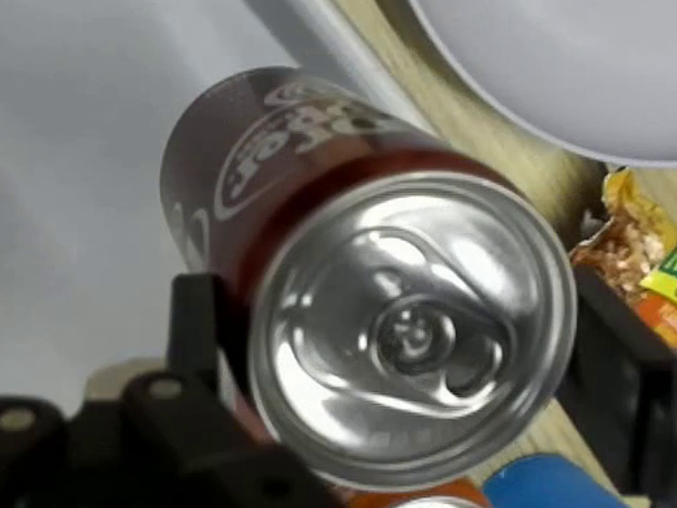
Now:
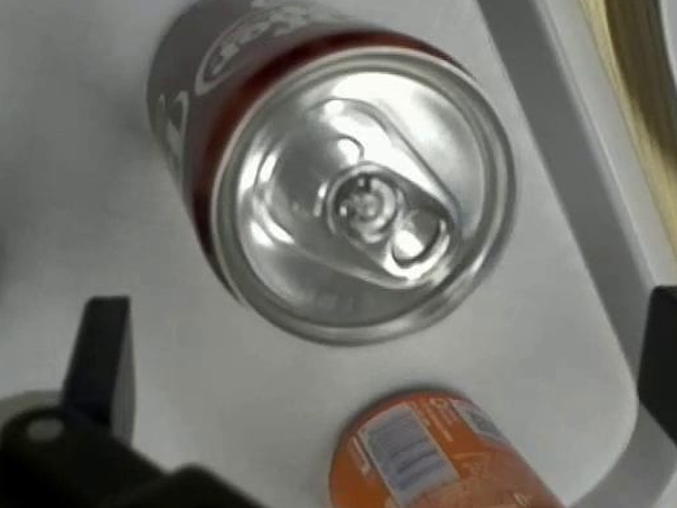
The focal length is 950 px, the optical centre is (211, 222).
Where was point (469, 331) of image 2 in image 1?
hidden
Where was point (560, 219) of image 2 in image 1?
hidden
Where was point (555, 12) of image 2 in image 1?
[312, 8]
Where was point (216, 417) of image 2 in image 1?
hidden
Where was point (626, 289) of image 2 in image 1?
hidden
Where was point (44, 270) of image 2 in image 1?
out of view
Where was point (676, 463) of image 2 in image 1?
hidden
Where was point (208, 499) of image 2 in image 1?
on the gripper
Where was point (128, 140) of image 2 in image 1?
out of view
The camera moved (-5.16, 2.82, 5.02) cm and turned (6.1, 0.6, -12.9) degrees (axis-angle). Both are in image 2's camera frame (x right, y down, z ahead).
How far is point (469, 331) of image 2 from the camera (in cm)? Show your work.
In image 1: hidden, so can't triangulate
Estimated depth ~ 29.2 cm
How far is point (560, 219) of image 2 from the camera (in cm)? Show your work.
In image 1: hidden, so can't triangulate
Estimated depth ~ 28.5 cm
